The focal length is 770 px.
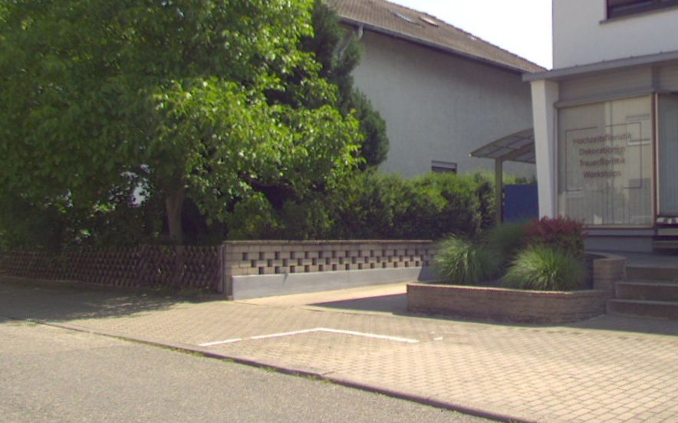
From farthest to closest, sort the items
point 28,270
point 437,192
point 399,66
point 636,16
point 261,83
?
point 399,66
point 28,270
point 437,192
point 261,83
point 636,16

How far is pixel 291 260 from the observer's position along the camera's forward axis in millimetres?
14744

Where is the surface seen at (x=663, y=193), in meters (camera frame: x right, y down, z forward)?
(5.53, -0.29, 12.58)

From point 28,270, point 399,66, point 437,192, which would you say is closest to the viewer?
point 437,192

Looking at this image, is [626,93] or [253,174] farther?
[253,174]

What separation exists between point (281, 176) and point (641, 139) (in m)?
7.03

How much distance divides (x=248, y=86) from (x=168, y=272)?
4.53m

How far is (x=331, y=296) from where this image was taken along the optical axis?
14288 mm

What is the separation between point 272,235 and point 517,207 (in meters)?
6.31

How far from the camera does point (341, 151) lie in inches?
625

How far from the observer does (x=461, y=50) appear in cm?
2287

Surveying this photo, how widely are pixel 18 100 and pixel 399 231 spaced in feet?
26.1

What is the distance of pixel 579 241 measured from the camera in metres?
10.8

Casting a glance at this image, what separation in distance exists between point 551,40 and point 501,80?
33.3 feet

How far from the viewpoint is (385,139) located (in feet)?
62.7

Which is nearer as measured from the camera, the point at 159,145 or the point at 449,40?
the point at 159,145

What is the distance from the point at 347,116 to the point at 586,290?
30.7 feet

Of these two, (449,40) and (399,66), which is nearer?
(399,66)

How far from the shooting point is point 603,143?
1336 cm

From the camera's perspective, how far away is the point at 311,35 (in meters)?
15.2

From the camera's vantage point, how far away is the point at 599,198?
13.4 m

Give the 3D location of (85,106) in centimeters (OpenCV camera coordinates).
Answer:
(-428, -176, 1352)

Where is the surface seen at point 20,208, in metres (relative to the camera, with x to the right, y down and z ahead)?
(-8.02, -0.11, 20.36)
